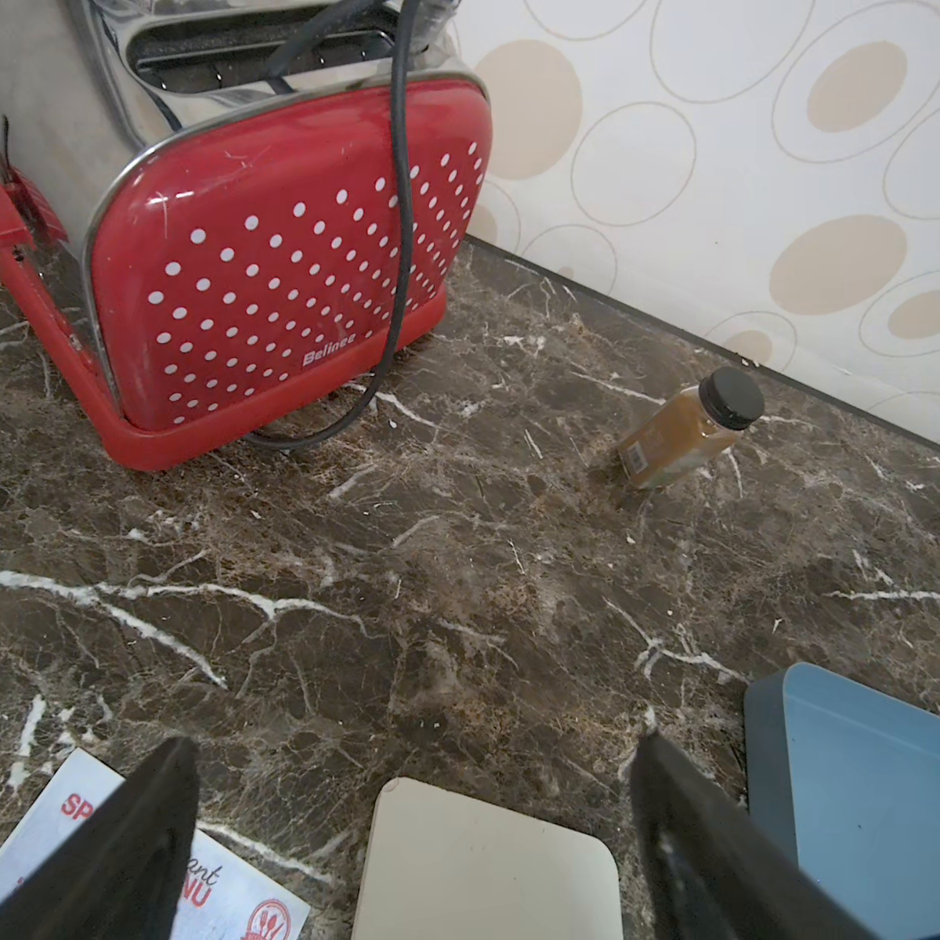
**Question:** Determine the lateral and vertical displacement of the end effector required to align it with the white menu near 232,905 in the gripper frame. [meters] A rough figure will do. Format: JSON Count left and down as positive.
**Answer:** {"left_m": 0.09, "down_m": 0.20}

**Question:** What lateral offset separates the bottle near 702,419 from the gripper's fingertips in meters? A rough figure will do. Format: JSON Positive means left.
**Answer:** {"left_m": -0.21}

